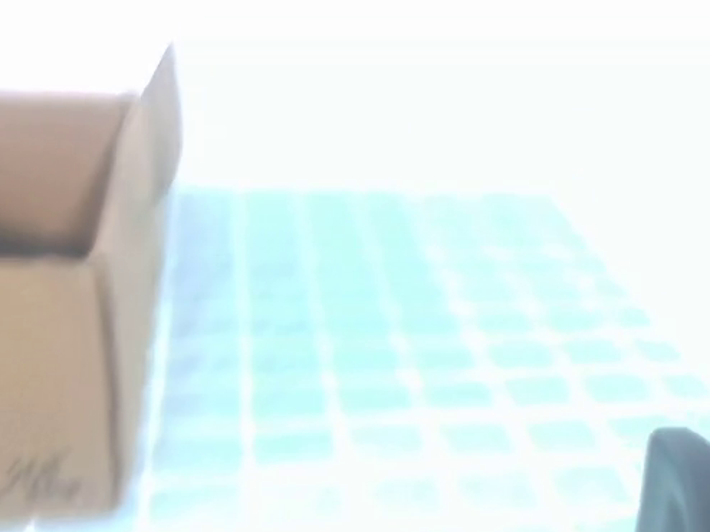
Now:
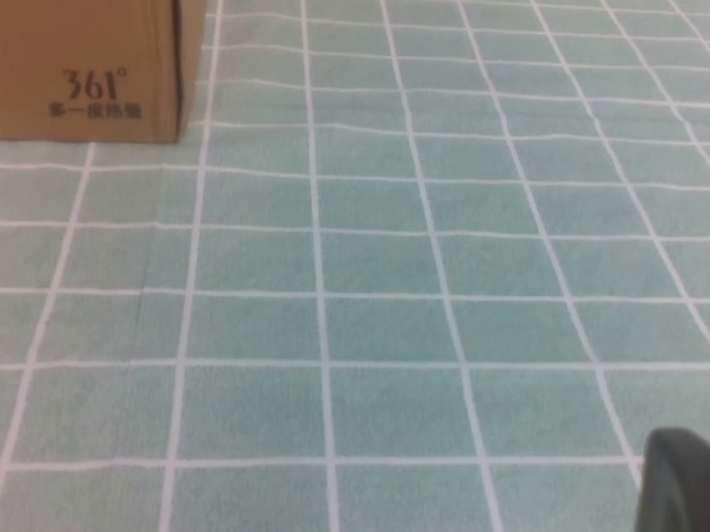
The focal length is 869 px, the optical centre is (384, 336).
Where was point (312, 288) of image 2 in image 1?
out of view
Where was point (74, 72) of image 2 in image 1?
[15, 461]
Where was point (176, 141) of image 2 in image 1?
[113, 510]
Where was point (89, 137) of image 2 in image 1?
[27, 516]
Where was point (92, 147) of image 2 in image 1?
[31, 524]
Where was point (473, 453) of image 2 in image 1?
out of view
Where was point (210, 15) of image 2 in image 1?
[151, 350]
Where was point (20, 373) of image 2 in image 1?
out of view
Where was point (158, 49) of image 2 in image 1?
[95, 435]
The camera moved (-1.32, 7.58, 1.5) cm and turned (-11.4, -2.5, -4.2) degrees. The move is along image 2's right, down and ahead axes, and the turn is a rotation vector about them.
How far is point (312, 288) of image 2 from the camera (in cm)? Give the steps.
Same point in image 1: out of view, so can't triangulate
Depth ≈ 33.1 cm
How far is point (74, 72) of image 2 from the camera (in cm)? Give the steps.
Same point in image 1: (15, 461)
Lens distortion: small
With the camera's turn undone = (15, 461) rotated by (11.4, 2.5, 4.2) degrees = (59, 261)
Shift in y = 261 - 72 = 189 px
Pixels from centre = 261 - 336 = -75 px
Depth = (focal length * move down - pixels from centre * move ahead) / shift = (869 * 7.58 - (-75) * 1.5) / 189 = (6587.02 - (-112.5)) / 189 = 6699.52 / 189 = 35.4 cm
